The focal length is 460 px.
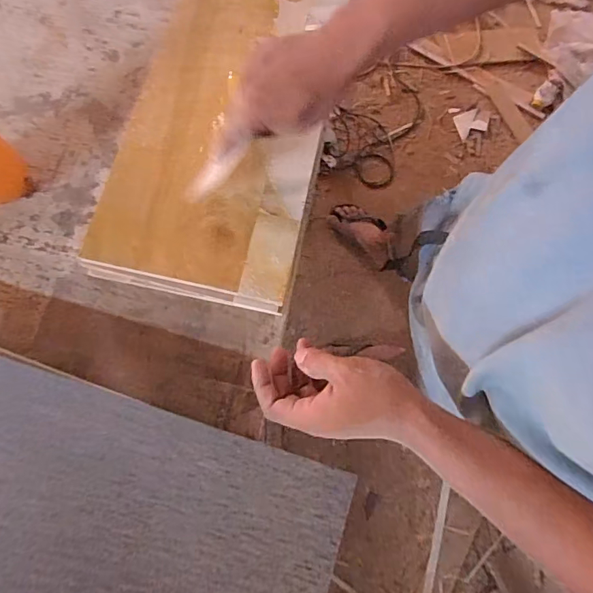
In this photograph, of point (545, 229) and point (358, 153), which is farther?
point (358, 153)

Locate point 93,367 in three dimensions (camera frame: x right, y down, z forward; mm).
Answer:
(-228, 73, 543)

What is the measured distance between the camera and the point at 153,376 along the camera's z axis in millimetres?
544

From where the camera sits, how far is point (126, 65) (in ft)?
1.981

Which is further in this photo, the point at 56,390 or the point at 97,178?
the point at 97,178

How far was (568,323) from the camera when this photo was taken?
26.5 cm

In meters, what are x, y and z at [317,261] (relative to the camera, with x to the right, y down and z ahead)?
(0.064, -0.118, 1.398)

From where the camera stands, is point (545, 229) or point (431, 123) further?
point (431, 123)

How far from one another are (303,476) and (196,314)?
20.7 cm

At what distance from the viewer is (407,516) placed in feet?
4.254

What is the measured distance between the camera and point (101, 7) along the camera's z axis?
61.6 cm

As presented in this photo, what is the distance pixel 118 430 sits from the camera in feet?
1.620

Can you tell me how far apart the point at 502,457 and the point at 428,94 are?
1425 mm

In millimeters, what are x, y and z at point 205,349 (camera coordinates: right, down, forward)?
(-105, 54, 552)

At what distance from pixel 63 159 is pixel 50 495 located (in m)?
0.380

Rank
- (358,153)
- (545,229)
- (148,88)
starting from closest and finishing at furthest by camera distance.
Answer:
(545,229) < (148,88) < (358,153)

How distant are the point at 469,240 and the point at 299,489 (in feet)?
0.959

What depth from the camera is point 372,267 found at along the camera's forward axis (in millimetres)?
1392

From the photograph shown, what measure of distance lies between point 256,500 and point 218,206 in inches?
11.91

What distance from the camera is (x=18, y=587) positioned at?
0.474 m

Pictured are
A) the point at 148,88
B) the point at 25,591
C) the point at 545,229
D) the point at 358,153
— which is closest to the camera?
the point at 545,229

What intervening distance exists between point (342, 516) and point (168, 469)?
17.5 cm

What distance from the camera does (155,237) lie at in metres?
0.509
